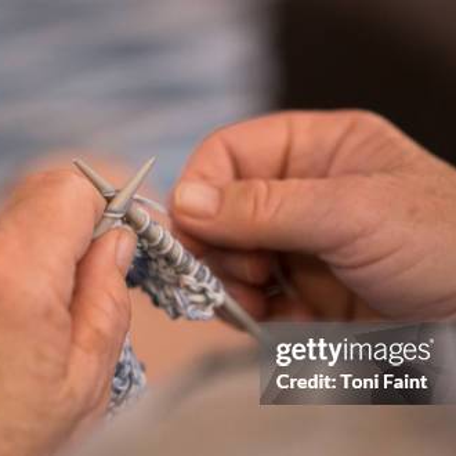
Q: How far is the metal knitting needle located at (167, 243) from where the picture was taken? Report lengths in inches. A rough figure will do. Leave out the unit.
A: 17
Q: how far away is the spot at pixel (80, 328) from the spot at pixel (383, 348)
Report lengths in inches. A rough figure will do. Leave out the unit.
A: 4
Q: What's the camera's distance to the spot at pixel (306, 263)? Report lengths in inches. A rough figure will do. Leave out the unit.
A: 20
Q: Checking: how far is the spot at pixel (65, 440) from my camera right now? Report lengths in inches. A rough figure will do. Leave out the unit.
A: 14
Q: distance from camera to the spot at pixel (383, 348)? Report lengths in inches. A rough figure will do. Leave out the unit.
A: 16
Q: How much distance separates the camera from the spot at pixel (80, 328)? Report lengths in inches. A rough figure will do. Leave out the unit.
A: 15
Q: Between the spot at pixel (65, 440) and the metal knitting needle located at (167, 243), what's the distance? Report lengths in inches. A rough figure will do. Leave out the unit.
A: 3
